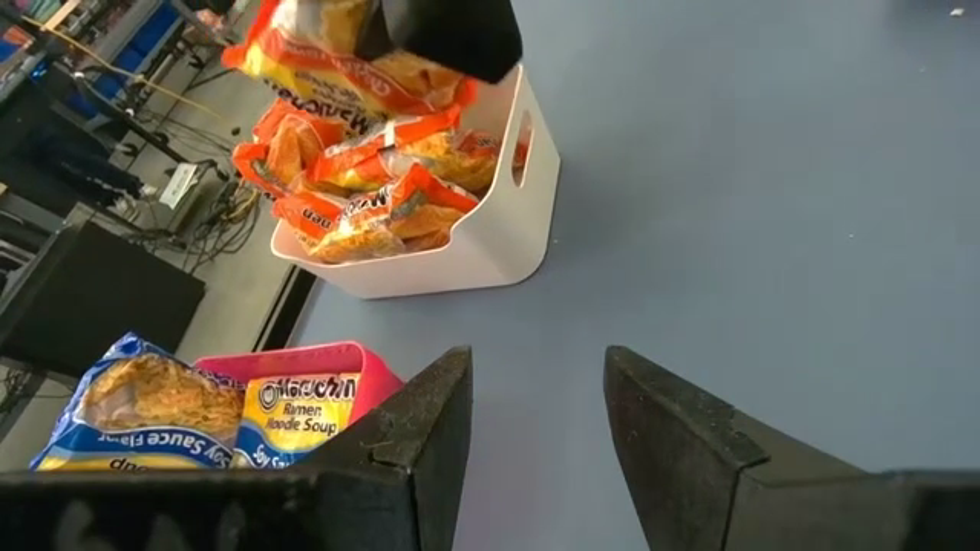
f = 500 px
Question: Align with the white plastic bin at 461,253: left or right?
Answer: left

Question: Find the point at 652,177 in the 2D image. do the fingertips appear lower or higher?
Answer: lower

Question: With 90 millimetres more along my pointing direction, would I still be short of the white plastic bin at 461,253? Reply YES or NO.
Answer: YES

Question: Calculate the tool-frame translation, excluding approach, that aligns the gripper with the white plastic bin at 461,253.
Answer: left 31 millimetres and down 32 millimetres

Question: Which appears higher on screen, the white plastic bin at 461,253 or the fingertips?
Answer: the white plastic bin at 461,253

